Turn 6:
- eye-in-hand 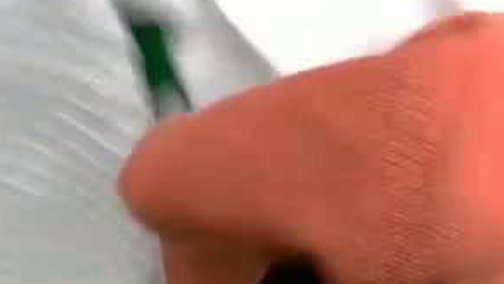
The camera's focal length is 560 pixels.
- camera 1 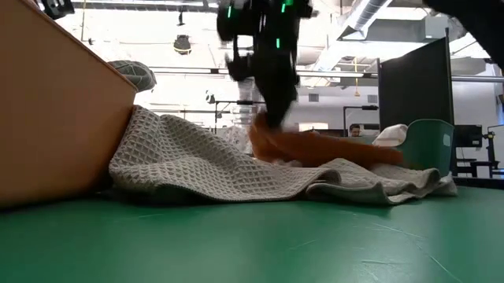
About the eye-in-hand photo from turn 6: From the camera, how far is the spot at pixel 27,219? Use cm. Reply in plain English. Roughly 19 centimeters.
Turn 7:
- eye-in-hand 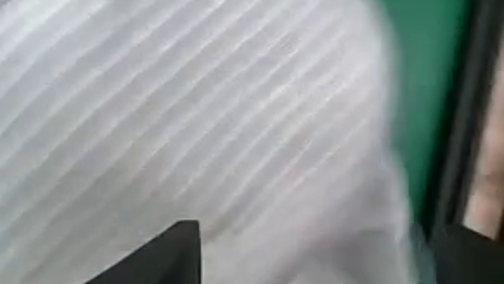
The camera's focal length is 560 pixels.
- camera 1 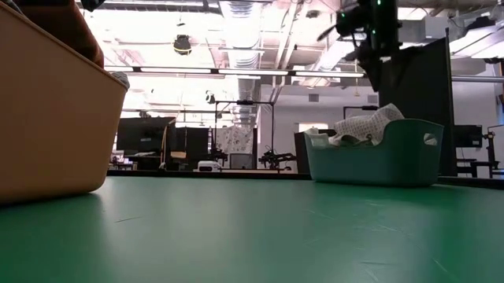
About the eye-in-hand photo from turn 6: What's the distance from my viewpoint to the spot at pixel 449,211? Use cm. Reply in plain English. It's 8 centimeters away.
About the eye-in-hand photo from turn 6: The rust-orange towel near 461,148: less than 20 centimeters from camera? yes
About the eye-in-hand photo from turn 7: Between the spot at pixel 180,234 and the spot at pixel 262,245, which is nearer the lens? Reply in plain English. The spot at pixel 180,234, it seems.
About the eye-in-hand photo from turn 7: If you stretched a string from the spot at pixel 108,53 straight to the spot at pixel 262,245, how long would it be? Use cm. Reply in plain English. I get 8 centimeters.
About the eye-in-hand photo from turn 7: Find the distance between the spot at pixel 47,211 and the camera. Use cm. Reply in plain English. Close to 19 centimeters.
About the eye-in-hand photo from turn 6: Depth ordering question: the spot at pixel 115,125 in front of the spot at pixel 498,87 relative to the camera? no
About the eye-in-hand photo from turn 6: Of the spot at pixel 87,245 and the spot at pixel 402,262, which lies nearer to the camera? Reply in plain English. The spot at pixel 402,262 is nearer the lens.
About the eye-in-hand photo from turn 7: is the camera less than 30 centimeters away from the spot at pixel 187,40 yes
